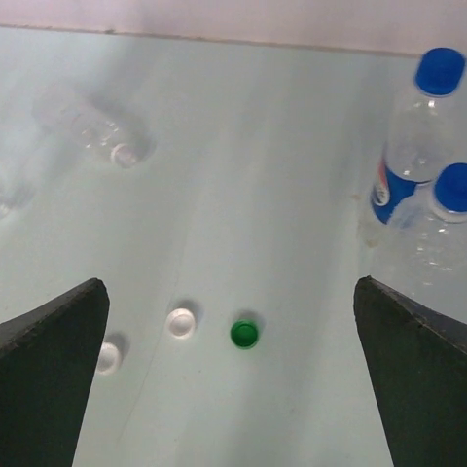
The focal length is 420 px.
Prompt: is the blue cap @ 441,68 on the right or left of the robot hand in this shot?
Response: Right

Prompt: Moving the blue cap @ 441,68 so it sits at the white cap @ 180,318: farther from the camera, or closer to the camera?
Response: Farther

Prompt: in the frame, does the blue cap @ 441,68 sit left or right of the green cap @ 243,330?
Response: Right

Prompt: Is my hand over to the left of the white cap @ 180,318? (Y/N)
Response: N

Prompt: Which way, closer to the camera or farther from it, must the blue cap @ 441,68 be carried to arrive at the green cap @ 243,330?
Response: Farther

